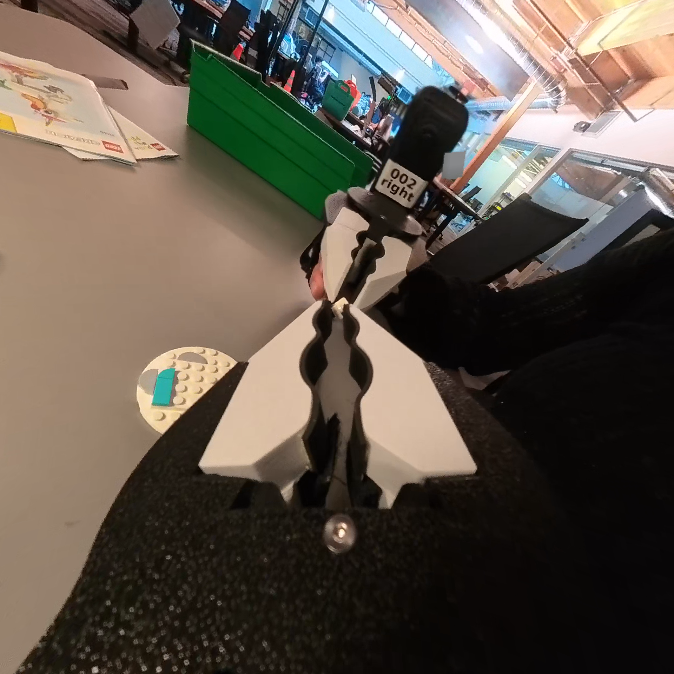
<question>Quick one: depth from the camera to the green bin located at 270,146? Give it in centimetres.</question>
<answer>43.7 centimetres.</answer>
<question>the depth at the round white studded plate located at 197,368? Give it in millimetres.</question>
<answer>174 millimetres.</answer>
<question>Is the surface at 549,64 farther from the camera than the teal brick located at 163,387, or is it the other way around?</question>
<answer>The surface at 549,64.</answer>
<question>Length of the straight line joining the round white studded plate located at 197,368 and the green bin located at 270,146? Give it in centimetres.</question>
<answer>41.1 centimetres.</answer>
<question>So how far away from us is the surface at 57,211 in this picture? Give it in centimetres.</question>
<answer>20.6 centimetres.</answer>
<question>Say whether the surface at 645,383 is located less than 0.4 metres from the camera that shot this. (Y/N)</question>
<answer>Y.</answer>
